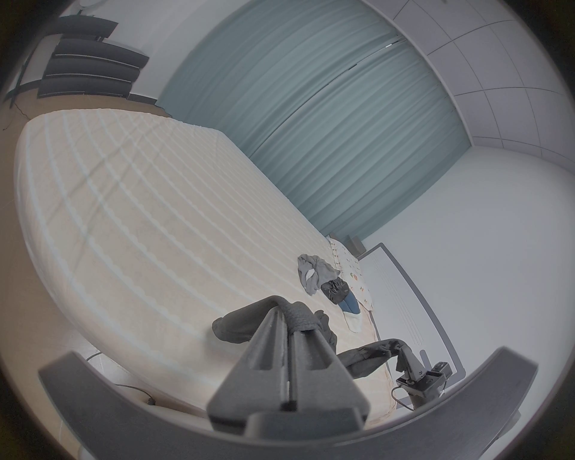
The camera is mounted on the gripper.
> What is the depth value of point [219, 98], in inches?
51.3 inches.
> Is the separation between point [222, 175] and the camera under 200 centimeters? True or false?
True.
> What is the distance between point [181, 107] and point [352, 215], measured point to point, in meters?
2.517 meters.
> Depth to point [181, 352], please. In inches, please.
7.6 inches.
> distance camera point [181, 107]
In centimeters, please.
134.5 centimeters.
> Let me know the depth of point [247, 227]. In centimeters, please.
61.8 centimeters.
